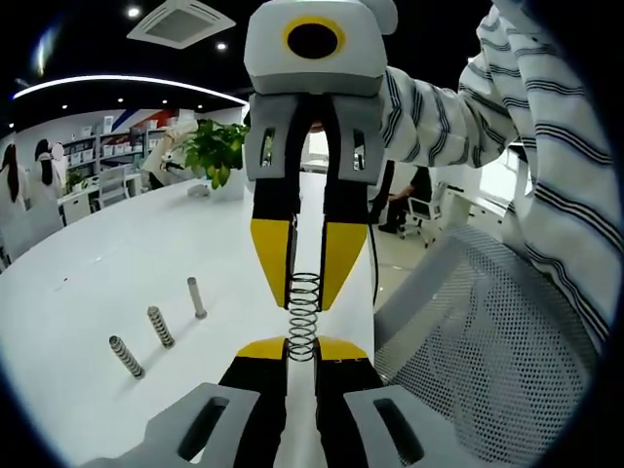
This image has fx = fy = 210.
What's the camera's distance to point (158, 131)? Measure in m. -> Looks like 3.824 m.
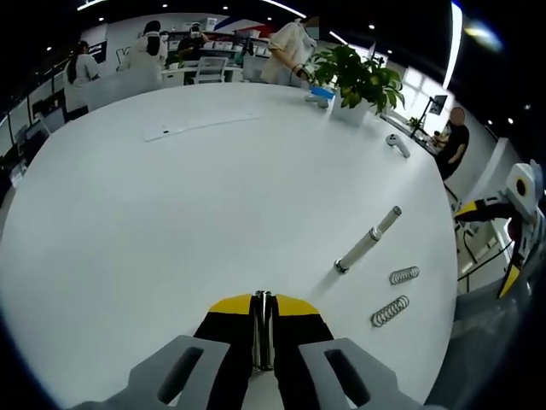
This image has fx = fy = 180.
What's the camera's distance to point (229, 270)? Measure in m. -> Looks like 0.144 m.
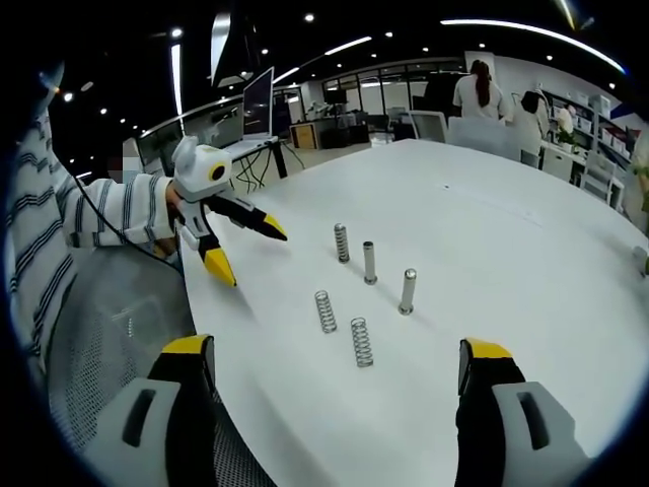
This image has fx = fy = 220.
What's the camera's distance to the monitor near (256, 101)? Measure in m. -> Looks like 0.604 m.
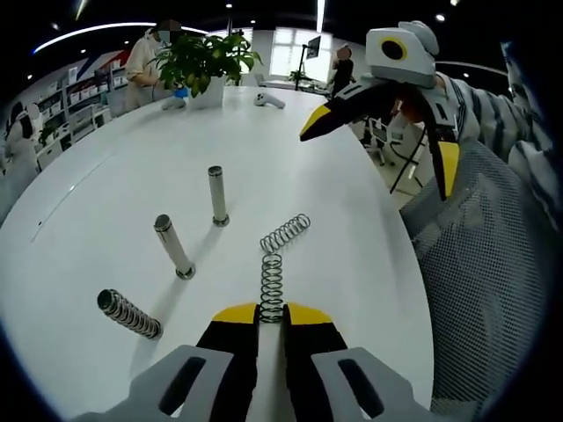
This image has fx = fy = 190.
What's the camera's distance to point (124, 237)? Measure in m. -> Looks like 0.147 m.
